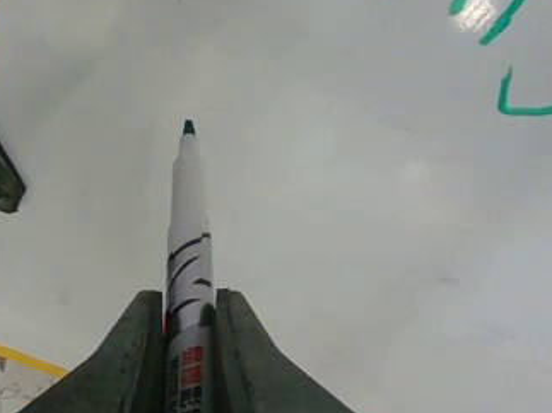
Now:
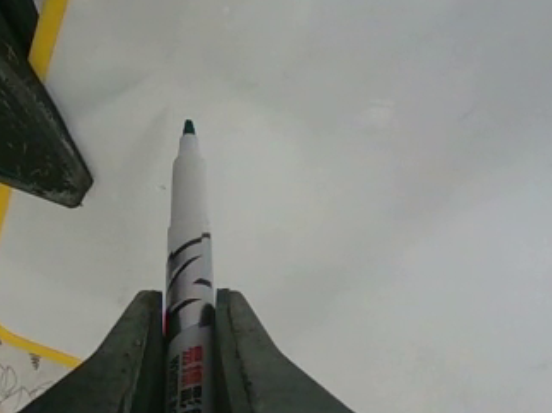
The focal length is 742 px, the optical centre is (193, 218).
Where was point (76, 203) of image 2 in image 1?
[12, 209]
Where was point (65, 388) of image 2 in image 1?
on the gripper
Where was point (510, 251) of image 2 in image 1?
[384, 240]
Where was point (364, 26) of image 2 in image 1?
[224, 45]
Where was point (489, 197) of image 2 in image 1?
[356, 190]
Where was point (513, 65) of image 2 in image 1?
[351, 73]
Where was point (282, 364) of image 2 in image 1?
on the gripper
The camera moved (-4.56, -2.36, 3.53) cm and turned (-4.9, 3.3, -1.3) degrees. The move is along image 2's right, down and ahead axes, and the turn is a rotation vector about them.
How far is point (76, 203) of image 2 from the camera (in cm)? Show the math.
Same point in image 1: (12, 209)
Lens distortion: small
Without the rotation = (12, 209) rotated by (4.9, -3.3, 1.3) degrees = (-34, 140)
Shift in x = -34 - 76 = -110 px
Pixels from centre = -34 - 193 = -227 px
Depth = (focal length * move right - pixels from centre * move ahead) / shift = (742 * (-4.56) - (-227) * 3.53) / (-110) = (-3383.52 - (-801.31)) / (-110) = -2582.21 / (-110) = 23.5 cm
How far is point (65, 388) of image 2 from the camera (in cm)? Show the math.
Same point in image 1: it moves with the camera, so can't triangulate
Depth: about 9.6 cm
